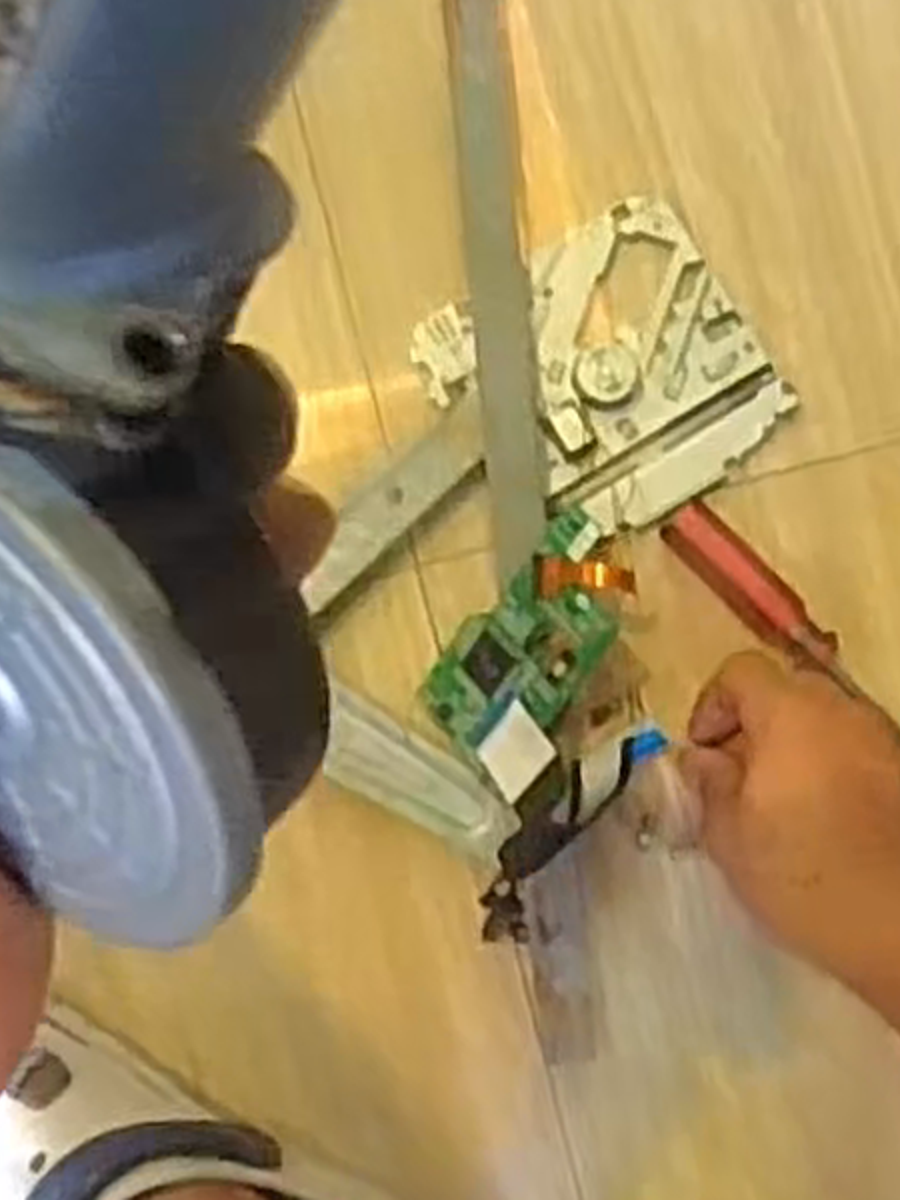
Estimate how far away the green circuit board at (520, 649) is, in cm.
57.5
